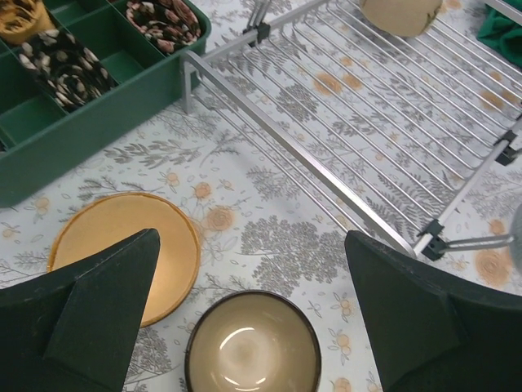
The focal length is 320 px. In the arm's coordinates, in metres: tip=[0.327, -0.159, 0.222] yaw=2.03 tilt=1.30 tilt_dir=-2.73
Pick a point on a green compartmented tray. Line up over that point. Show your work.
Green compartmented tray: at (47, 140)
Going straight down, the gripper lands at: (221, 295)
Gap right in the image ~ -0.165 m
Gap up in the image ~ 0.116 m
Image right, in the arm's axes = (cos(yaw), sin(yaw)) = (cos(2.03), sin(2.03)) = (-0.443, 0.896)
Image up, in the arm's axes = (-sin(yaw), cos(yaw)) = (-0.896, -0.443)
Move = gap right * image right + gap up * image up = -0.165 * (-0.443, 0.896) + 0.116 * (-0.896, -0.443) = (-0.031, -0.199) m
Target = tip + move = (0.327, -0.159) + (-0.031, -0.199) = (0.296, -0.358) m
Length of the move = sqrt((-0.031)**2 + (-0.199)**2) = 0.201 m
Lined up to begin with (within 0.02 m)? 0.201 >= 0.02, so no
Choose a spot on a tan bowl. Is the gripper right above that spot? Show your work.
Tan bowl: at (254, 343)
Going straight down, the gripper lands at: (221, 295)
Gap right in the image ~ 0.035 m
Gap up in the image ~ -0.045 m
Image right, in the arm's axes = (cos(yaw), sin(yaw)) = (cos(2.03), sin(2.03)) = (-0.443, 0.896)
Image up, in the arm's axes = (-sin(yaw), cos(yaw)) = (-0.896, -0.443)
Move = gap right * image right + gap up * image up = 0.035 * (-0.443, 0.896) + (-0.045) * (-0.896, -0.443) = (0.025, 0.051) m
Target = tip + move = (0.327, -0.159) + (0.025, 0.051) = (0.352, -0.108) m
Length of the move = sqrt(0.025**2 + 0.051**2) = 0.057 m
Lined up (within 0.02 m)? 0.057 >= 0.02, so no
